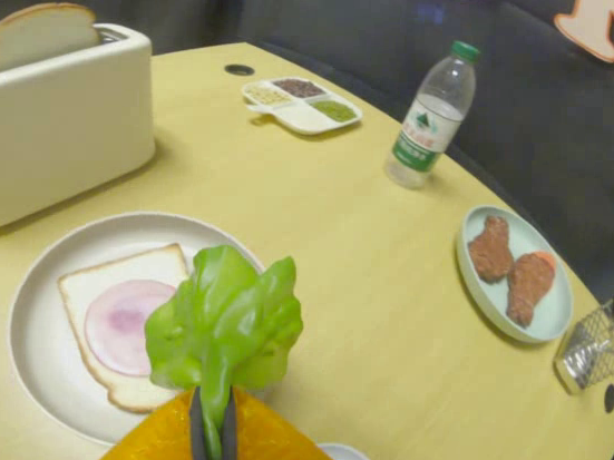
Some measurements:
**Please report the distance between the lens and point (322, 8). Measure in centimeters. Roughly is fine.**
65

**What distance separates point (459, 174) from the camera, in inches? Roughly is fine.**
22

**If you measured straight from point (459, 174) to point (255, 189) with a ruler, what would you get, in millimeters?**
354

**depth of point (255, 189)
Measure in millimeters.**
397

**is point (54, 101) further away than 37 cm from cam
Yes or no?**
no

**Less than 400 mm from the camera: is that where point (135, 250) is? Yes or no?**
yes

